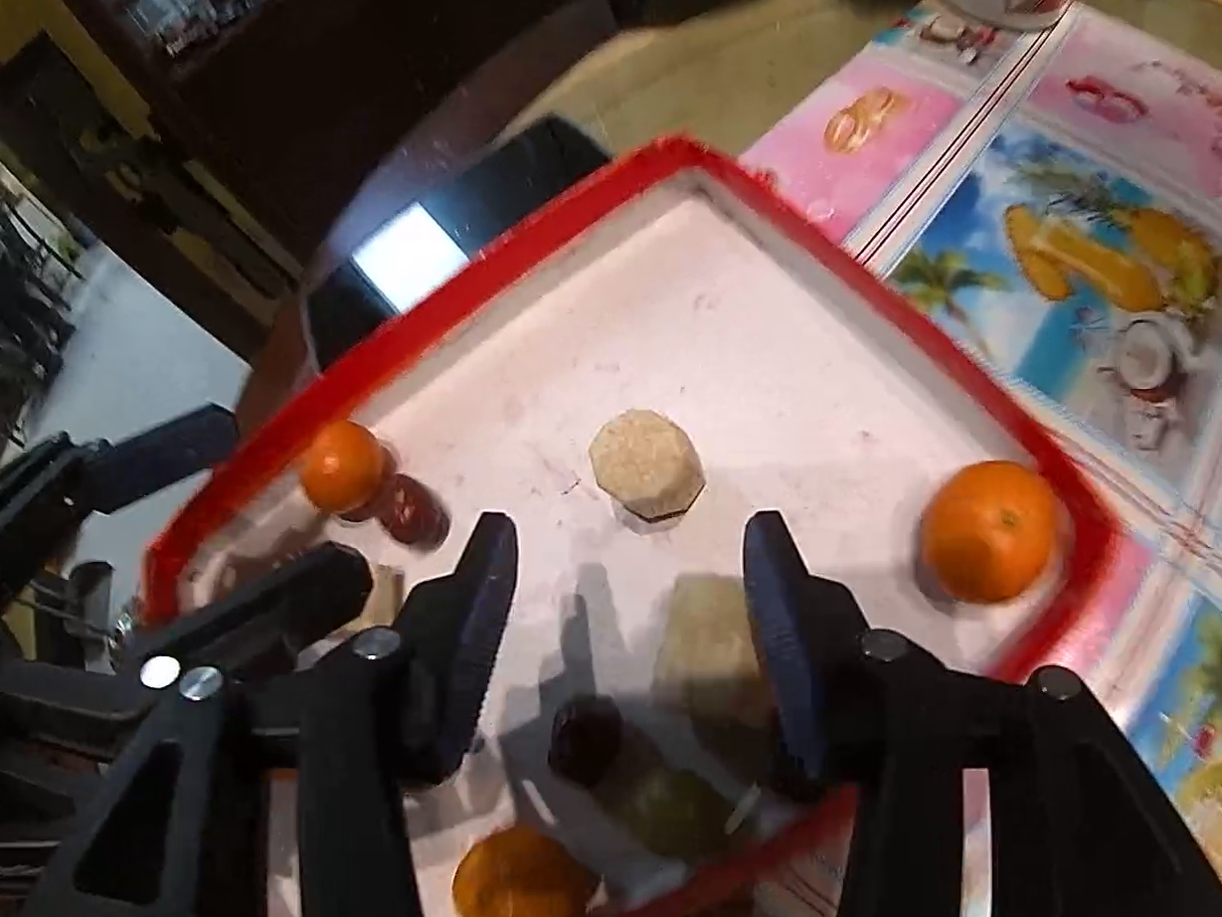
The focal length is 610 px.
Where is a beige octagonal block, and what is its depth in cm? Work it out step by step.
Position in the image: (646, 467)
Opposite edges: (605, 423), (690, 508)
Apparent size = √((690 − 605)² + (508 − 423)²) = 120 px
Physical size ≈ 3.3 cm
Distance = focal length × physical size / apparent size = 610 × 3.3 / 120 = 16.8 cm
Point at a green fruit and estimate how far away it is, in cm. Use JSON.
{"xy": [674, 806], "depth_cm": 11.9}
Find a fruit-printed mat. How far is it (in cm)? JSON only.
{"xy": [1132, 278], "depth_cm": 16.5}
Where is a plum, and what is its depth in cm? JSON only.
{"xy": [587, 736], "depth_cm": 13.6}
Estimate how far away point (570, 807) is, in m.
0.138
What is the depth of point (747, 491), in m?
0.171
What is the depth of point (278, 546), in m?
0.214
